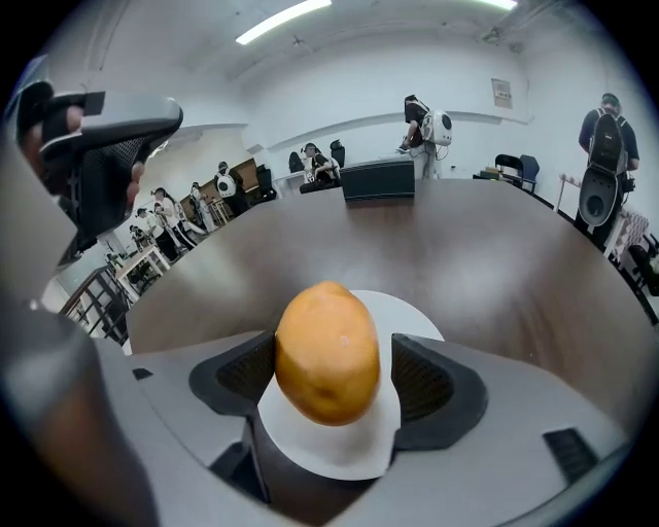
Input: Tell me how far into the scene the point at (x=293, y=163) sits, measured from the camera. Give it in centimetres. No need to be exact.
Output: about 315 centimetres
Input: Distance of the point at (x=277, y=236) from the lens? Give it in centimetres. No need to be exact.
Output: about 39 centimetres
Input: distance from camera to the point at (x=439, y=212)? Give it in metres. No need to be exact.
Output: about 0.30 metres
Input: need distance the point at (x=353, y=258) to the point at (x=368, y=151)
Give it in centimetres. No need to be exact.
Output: about 366 centimetres
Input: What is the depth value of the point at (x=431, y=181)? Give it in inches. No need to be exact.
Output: about 20 inches
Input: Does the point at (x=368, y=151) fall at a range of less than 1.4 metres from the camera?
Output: no
